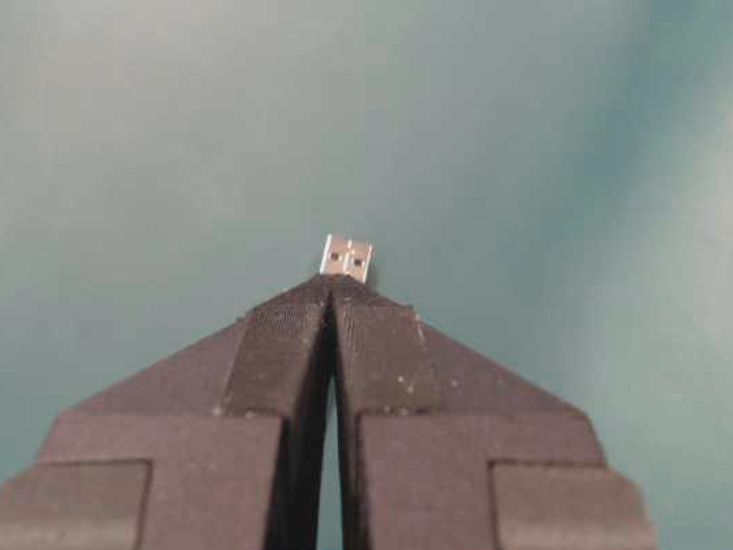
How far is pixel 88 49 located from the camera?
0.28 m

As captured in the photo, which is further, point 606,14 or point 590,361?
point 606,14

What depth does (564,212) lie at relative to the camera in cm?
25.3

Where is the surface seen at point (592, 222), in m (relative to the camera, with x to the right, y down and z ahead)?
(0.063, -0.015, 0.252)

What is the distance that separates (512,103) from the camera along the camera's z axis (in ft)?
0.92

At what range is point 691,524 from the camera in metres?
0.20

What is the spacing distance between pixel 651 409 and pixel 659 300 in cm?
3.2

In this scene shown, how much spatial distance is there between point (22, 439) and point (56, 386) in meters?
0.01

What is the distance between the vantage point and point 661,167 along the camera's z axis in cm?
26.7

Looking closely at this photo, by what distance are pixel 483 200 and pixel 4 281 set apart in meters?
0.13

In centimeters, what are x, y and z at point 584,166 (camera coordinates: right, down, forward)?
(6.4, -3.2, 26.5)

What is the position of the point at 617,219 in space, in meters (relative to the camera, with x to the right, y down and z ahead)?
(0.070, -0.016, 0.252)

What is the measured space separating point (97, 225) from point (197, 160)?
0.114ft

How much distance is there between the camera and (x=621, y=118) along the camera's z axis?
0.28 meters

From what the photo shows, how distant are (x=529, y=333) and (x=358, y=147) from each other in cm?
7.7

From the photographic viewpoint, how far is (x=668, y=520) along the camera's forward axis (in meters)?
0.20

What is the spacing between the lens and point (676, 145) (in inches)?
10.75

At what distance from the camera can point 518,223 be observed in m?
0.25

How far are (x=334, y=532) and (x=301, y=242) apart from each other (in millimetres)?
80
